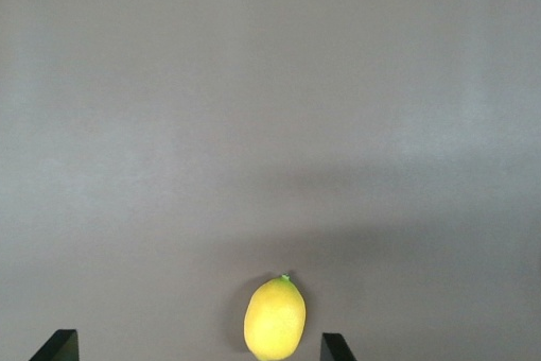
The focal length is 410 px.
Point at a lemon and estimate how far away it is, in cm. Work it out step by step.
Pixel: (276, 312)
Endpoints: (274, 278), (274, 360)
Apparent span = 360 - 278 = 82 px
True span ~ 8.4 cm
Distance = focal length * true span / apparent span = 410 * 8.4 / 82 = 42.0 cm
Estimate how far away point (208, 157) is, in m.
0.467
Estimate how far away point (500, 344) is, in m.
0.480
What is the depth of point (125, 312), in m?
0.476
